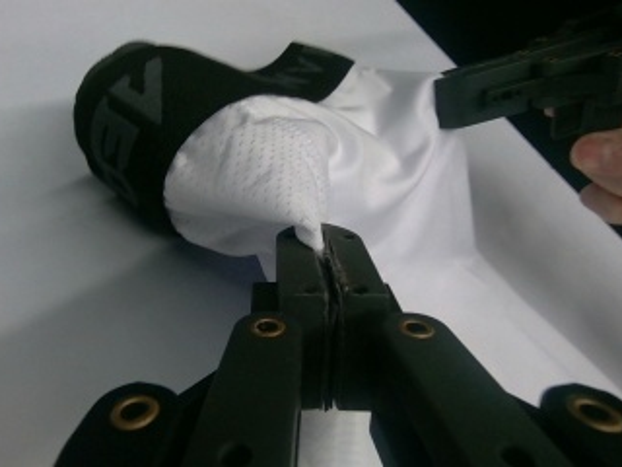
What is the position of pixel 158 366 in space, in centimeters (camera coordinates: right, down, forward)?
(-4.7, 4.1, 12.5)

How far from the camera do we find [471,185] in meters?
0.31

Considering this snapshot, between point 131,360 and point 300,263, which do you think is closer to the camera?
point 300,263

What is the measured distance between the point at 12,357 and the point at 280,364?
88 mm

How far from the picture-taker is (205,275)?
0.15 meters

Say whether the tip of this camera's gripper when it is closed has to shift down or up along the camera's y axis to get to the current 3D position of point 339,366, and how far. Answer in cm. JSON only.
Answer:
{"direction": "down", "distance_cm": 1.8}

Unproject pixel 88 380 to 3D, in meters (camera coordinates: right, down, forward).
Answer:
(-0.063, 0.041, 0.113)

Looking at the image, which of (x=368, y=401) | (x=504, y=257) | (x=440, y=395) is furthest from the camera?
(x=504, y=257)

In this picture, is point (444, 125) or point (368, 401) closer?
point (368, 401)

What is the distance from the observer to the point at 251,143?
0.328ft

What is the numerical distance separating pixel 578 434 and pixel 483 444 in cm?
1.4

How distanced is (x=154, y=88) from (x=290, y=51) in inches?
5.00

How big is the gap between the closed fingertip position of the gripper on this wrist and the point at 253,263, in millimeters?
57

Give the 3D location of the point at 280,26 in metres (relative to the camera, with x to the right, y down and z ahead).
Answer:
(-0.021, -0.139, 0.281)

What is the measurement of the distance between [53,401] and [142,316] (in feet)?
0.11

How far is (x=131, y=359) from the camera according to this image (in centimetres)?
12.2

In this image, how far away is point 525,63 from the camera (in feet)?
0.63

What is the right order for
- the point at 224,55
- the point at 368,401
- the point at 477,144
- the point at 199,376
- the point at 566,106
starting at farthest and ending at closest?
the point at 477,144
the point at 224,55
the point at 566,106
the point at 199,376
the point at 368,401

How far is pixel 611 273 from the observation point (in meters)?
0.36

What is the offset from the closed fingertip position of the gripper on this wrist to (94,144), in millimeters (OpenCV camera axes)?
(-64, -33, 5)

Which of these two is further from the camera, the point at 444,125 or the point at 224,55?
the point at 224,55

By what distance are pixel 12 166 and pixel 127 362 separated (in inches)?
2.98

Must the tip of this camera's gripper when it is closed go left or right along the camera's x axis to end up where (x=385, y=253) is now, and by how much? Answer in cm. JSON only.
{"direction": "right", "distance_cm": 3.3}

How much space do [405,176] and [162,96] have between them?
0.11m

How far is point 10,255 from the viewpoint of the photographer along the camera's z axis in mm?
118

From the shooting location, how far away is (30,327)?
0.367ft

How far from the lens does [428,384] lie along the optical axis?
2.36 inches
